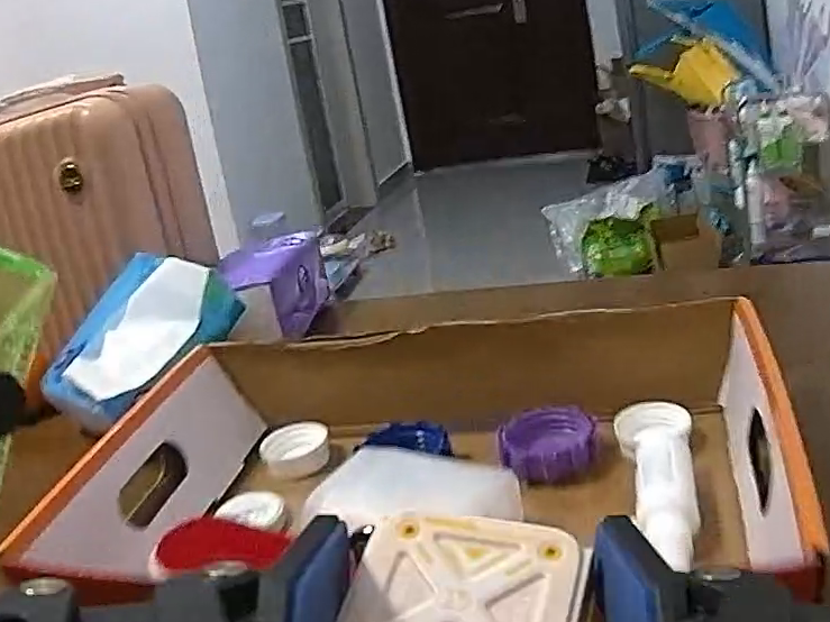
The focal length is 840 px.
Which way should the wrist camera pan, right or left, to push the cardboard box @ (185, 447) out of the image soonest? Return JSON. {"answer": "right"}
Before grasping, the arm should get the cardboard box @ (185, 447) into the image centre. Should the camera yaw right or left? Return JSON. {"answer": "left"}
